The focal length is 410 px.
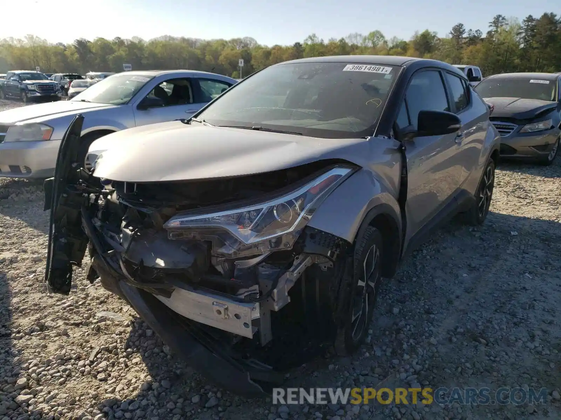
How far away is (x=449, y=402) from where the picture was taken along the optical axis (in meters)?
2.31

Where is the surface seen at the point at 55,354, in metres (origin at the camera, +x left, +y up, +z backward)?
(1.44, -0.92, -2.64)

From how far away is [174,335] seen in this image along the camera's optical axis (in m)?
2.03

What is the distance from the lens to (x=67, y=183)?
2357 mm

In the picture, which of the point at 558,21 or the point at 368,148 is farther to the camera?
the point at 558,21

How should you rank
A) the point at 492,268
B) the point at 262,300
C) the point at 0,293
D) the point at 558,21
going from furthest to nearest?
1. the point at 558,21
2. the point at 492,268
3. the point at 0,293
4. the point at 262,300

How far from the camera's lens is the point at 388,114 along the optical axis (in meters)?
2.80

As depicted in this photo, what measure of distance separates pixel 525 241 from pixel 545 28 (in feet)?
155

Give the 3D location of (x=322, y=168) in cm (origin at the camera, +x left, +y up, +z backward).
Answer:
(-23, 23, -223)

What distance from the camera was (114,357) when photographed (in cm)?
263

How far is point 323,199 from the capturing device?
207cm

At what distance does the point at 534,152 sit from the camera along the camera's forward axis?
7.88 m

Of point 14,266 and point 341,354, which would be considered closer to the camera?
point 341,354

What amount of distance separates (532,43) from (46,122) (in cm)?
4865

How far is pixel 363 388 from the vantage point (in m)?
2.39

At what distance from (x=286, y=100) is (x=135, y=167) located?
1.51 m

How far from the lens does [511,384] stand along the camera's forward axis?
2445mm

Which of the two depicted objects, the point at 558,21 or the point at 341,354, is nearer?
the point at 341,354

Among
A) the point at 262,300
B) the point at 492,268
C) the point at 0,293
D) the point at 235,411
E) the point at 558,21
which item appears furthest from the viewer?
the point at 558,21

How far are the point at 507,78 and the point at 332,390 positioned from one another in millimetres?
9969

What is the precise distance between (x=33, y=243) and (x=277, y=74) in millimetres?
3066

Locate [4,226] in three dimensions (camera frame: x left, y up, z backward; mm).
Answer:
(3205, -193, -4797)

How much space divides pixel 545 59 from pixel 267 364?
48600 mm
